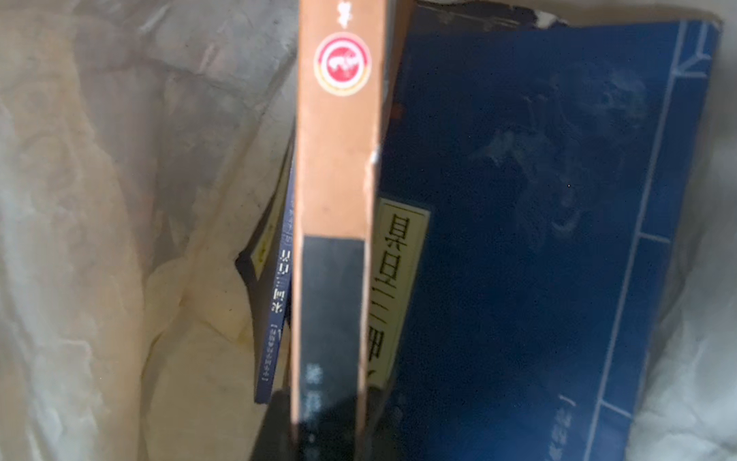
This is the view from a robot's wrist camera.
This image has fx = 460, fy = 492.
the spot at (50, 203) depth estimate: 0.141 meters
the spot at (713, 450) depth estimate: 0.149 meters
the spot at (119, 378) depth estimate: 0.163 meters
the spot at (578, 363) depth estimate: 0.148 meters
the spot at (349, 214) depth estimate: 0.071 meters
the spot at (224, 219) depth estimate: 0.284 meters
